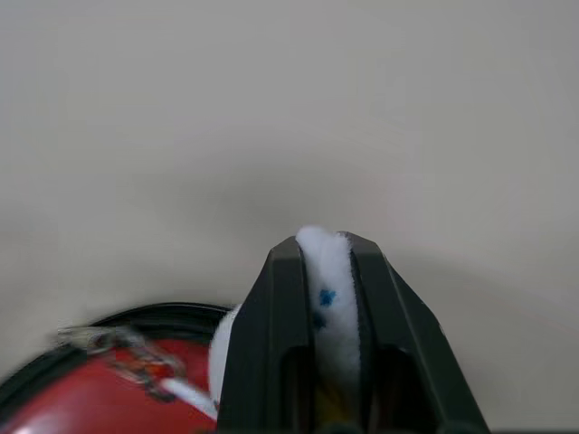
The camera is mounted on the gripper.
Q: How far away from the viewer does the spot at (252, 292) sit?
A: 2.8 inches
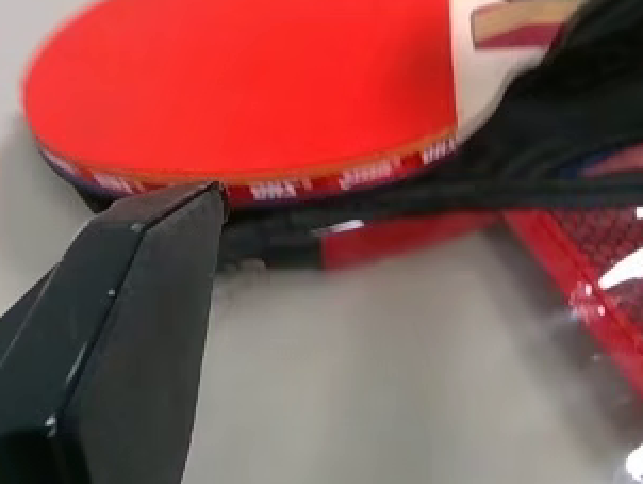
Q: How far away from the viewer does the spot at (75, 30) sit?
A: 12.8 inches
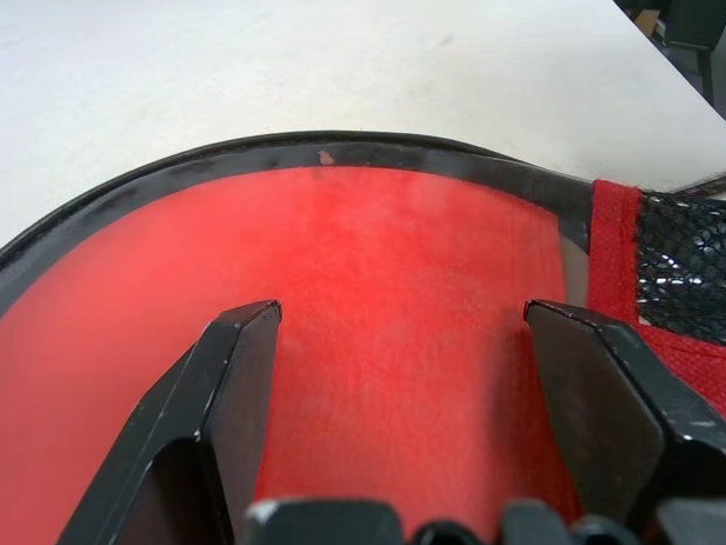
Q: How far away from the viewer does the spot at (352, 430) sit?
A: 3.8 inches
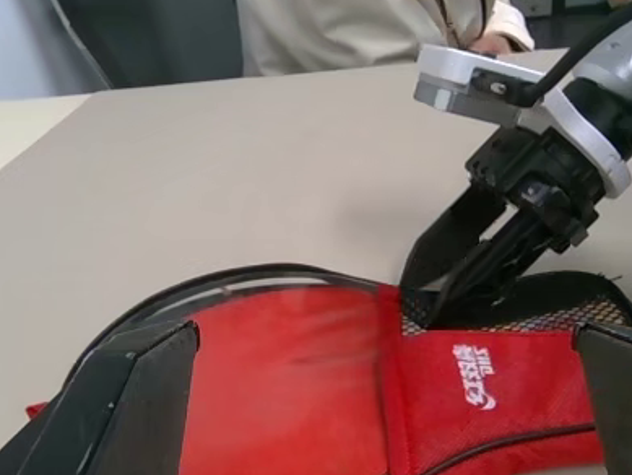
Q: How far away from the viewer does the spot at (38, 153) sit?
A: 26.5 inches
